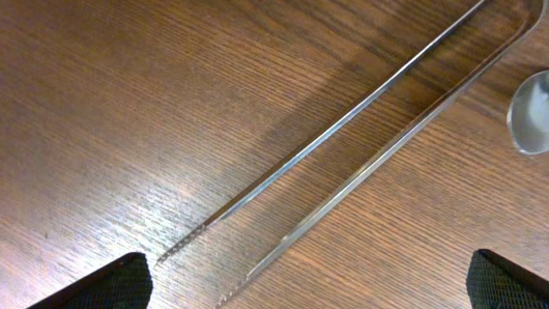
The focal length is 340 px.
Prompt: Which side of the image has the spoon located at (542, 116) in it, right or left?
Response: right

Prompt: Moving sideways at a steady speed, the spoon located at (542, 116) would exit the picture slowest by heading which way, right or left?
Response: left

